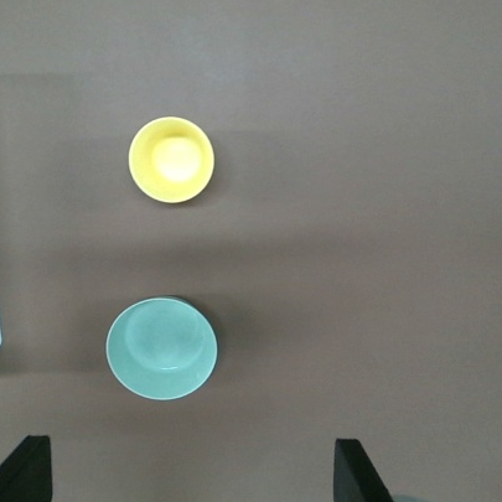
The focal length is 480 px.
If arms enter from the left and right edges of the photo and the nearer arm always does the grasp, should the left arm take the yellow cup?
=> yes
Where should a text box go to avoid covering the yellow cup, left or right?
=> right
